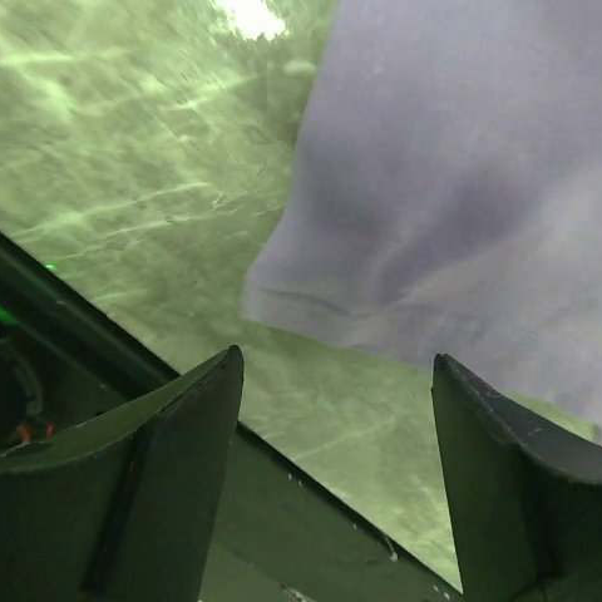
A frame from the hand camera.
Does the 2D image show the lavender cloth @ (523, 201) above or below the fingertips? Above
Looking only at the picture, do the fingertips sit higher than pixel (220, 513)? Yes
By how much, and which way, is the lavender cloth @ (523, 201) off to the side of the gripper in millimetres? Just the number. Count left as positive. -53
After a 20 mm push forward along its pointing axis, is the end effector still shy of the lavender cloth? Yes
